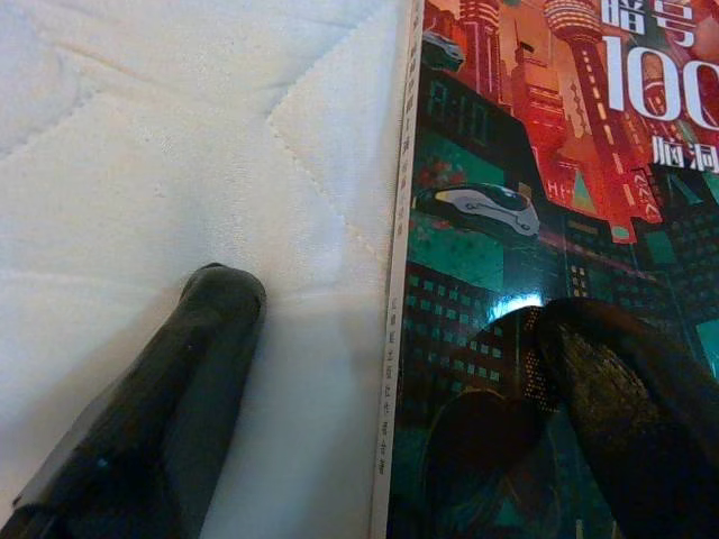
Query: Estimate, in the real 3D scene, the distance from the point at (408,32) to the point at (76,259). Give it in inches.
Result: 4.1 inches
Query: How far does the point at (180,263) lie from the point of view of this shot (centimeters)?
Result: 9.9 centimeters
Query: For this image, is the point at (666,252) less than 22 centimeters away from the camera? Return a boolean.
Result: true
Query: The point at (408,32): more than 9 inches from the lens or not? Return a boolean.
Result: false
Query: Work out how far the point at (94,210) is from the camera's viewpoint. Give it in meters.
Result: 0.098 meters
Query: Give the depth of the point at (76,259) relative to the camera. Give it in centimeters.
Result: 9.4 centimeters
